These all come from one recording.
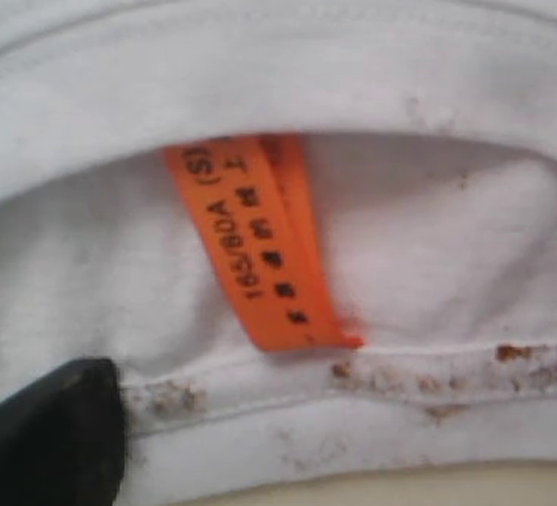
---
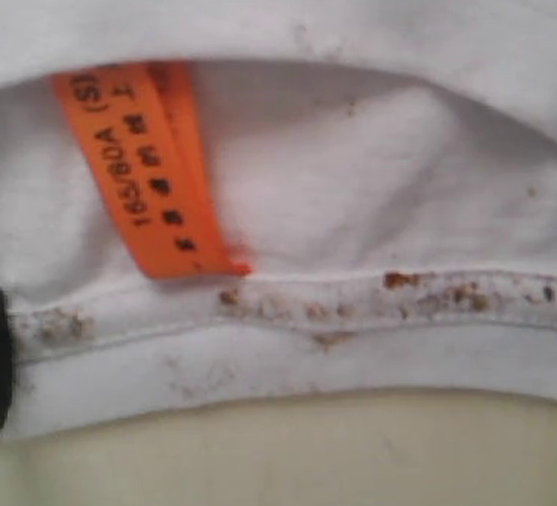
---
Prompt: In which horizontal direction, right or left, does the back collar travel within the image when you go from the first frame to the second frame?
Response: left

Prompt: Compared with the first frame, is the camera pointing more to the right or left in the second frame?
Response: right

